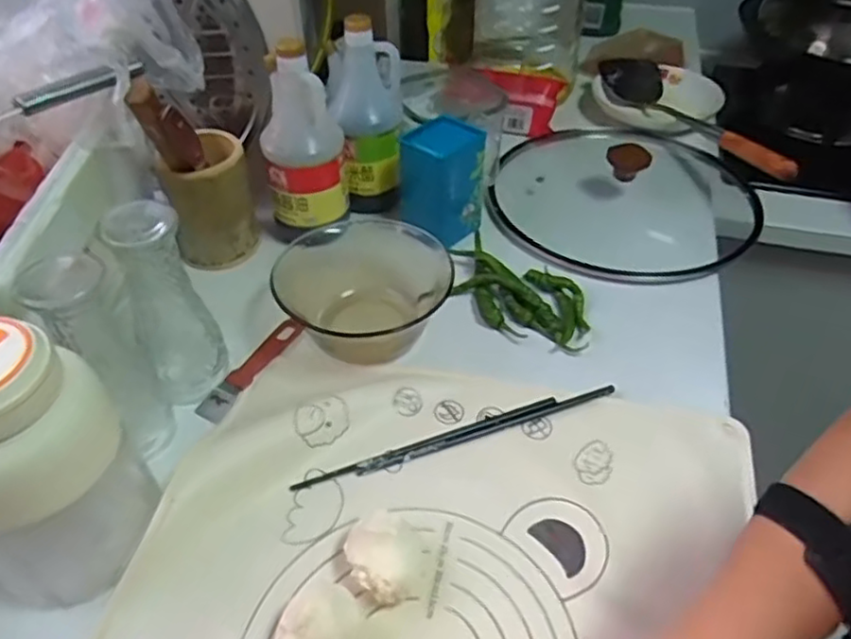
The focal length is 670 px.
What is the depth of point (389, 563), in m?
0.444
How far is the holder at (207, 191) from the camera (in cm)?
71.2
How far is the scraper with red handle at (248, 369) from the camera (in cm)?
62.4
